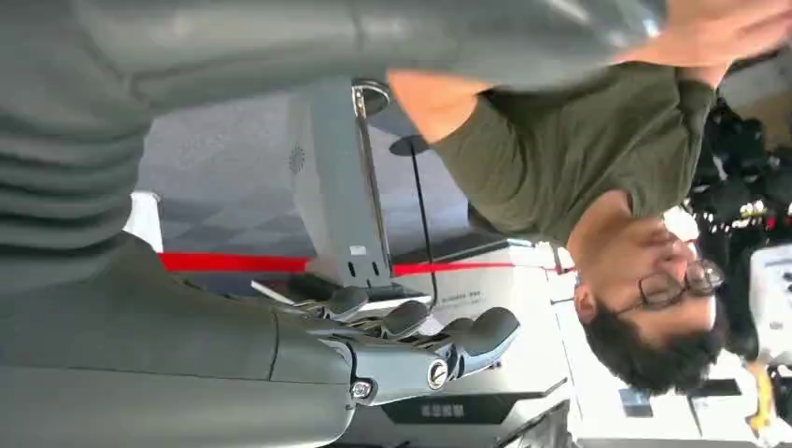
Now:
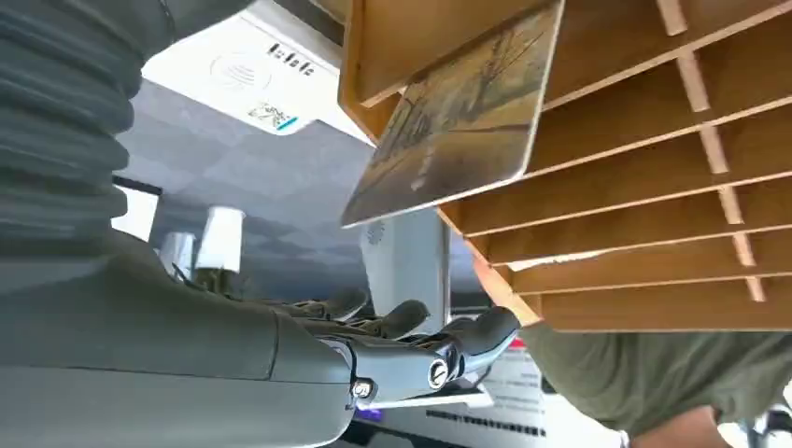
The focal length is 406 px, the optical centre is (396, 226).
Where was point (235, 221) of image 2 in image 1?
[151, 205]
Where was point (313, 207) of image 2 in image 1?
[234, 176]
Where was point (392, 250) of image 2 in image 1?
[317, 172]
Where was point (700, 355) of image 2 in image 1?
[597, 146]
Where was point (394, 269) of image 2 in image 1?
[322, 189]
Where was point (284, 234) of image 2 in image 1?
[209, 216]
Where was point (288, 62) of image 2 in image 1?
out of view
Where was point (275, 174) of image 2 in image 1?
[183, 138]
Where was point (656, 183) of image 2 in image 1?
out of view
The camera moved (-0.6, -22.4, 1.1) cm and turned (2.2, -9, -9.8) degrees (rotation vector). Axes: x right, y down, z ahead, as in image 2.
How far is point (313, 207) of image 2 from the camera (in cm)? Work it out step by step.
Same point in image 1: (234, 176)
Lens distortion: small
With the camera's turn undone = (234, 176) rotated by (-2.2, 9, 9.8) degrees = (313, 173)
Parallax in y = 173 - 207 = -34 px
Pixels from centre = 173 - 226 = -53 px
Depth = (focal length * move down - pixels from centre * move ahead) / parallax = (406 * (-22.4) - (-53) * 1.1) / (-34) = (-9094.4 - (-58.3)) / (-34) = -9036.1 / (-34) = 265.8 cm
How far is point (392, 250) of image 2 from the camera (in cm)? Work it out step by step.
Same point in image 1: (317, 172)
Lens distortion: small
With the camera's turn undone = (317, 172) rotated by (-2.2, 9, 9.8) degrees = (390, 181)
Parallax in y = 181 - 250 = -69 px
Pixels from centre = 181 - 226 = -45 px
Depth = (focal length * move down - pixels from centre * move ahead) / parallax = (406 * (-22.4) - (-45) * 1.1) / (-69) = (-9094.4 - (-49.5)) / (-69) = -9044.9 / (-69) = 131.1 cm
